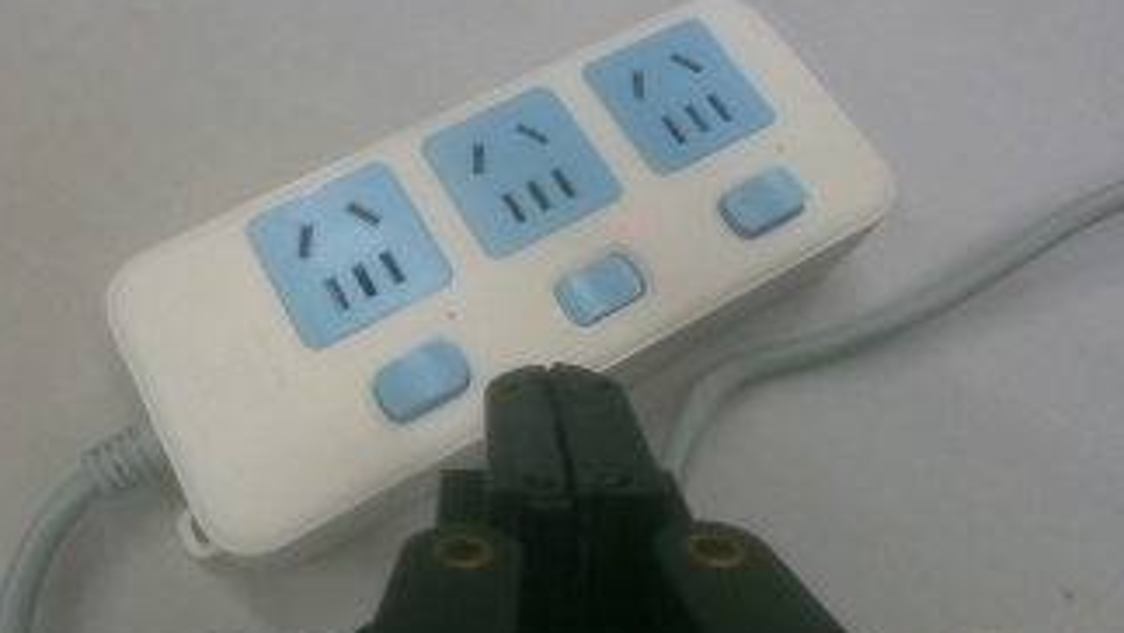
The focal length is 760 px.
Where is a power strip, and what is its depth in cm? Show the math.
Position in the image: (492, 255)
Edge pixels: (156, 428), (837, 111)
Apparent size = √((837 - 156)² + (428 - 111)²) = 751 px
Physical size ≈ 16.5 cm
Depth = focal length · physical size / apparent size = 760 · 16.5 / 751 = 16.7 cm
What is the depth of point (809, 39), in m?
0.22
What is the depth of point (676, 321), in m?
0.16
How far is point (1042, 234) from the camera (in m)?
0.18
